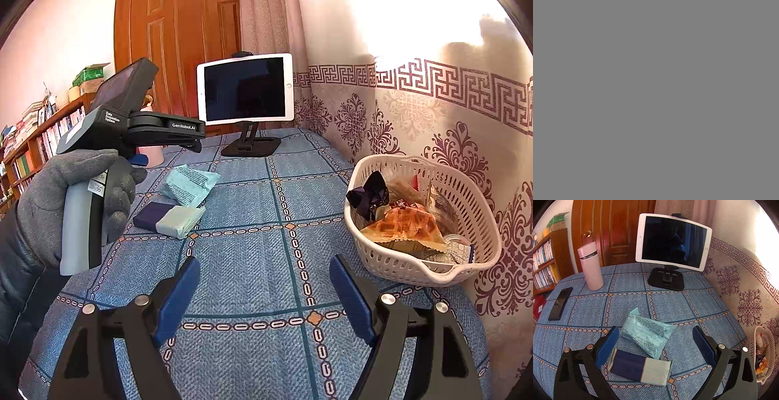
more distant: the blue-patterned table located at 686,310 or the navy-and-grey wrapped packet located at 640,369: blue-patterned table
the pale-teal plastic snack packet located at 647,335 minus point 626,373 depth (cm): 5
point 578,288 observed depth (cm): 29
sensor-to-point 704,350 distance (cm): 7
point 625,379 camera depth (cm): 13
